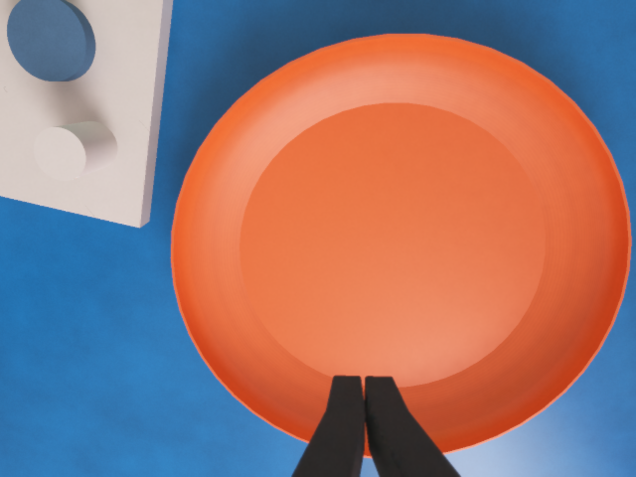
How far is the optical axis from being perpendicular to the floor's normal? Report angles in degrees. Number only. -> 71
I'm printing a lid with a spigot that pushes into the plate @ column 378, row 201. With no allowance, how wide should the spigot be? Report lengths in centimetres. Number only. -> 22.5
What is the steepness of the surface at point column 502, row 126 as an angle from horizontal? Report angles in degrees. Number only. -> 21
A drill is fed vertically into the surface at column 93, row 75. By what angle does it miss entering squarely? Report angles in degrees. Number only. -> 0
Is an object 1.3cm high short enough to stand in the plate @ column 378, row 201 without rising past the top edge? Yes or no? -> Yes
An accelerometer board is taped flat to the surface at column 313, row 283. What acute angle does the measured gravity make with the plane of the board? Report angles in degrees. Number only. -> 90
